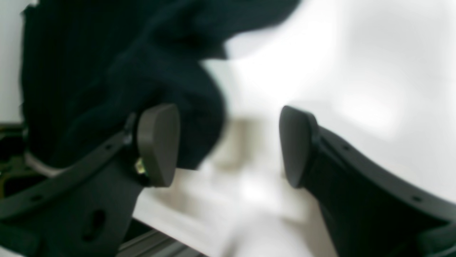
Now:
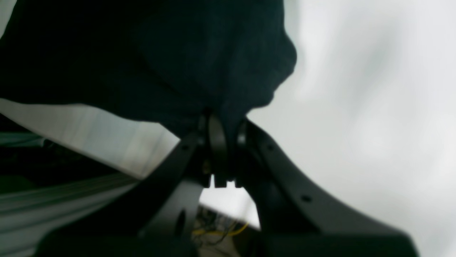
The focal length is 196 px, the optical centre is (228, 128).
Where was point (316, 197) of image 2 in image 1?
on the gripper
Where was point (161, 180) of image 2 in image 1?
on the gripper
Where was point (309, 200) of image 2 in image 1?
on the gripper
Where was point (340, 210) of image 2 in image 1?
on the gripper
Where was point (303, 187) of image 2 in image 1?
on the gripper
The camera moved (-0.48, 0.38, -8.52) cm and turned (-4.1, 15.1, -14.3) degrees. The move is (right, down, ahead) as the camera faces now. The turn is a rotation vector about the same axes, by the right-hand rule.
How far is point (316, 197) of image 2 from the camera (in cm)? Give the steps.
Match in image 1: it moves with the camera, so can't triangulate
Estimated depth ~ 5.8 cm
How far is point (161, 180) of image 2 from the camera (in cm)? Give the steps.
Match in image 1: it moves with the camera, so can't triangulate
Estimated depth ~ 6.6 cm
